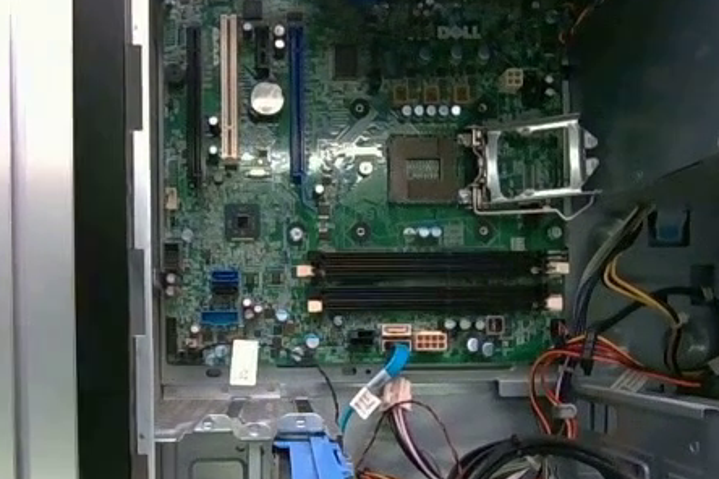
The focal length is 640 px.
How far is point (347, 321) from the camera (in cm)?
38.6
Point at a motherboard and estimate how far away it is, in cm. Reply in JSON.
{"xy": [324, 237], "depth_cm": 38.5}
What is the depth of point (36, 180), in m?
0.401
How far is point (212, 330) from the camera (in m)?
0.384
